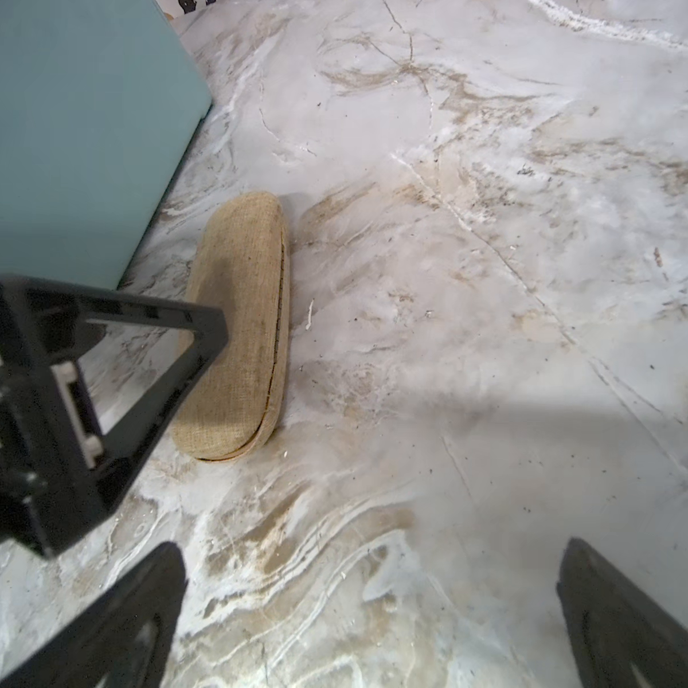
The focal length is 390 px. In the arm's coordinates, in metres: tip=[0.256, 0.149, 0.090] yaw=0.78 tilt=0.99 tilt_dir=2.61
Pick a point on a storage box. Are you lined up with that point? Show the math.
Storage box: at (37, 150)
Spot straight below the gripper: (442, 560)
Gap right in the picture: about -0.224 m
Gap up in the picture: about 0.217 m
Picture right, in the arm's axes = (cos(yaw), sin(yaw)) = (cos(0.78), sin(0.78)) = (0.711, 0.703)
Picture up, in the arm's axes = (-sin(yaw), cos(yaw)) = (-0.703, 0.711)
Move = gap right * picture right + gap up * picture up = -0.224 * (0.711, 0.703) + 0.217 * (-0.703, 0.711) = (-0.312, -0.003) m
New position = tip + move = (0.256, 0.149) + (-0.312, -0.003) = (-0.056, 0.146) m
Length of the move = sqrt((-0.312)^2 + (-0.003)^2) = 0.312 m
Lined up (within 0.02 m)? 0.312 >= 0.02, so no
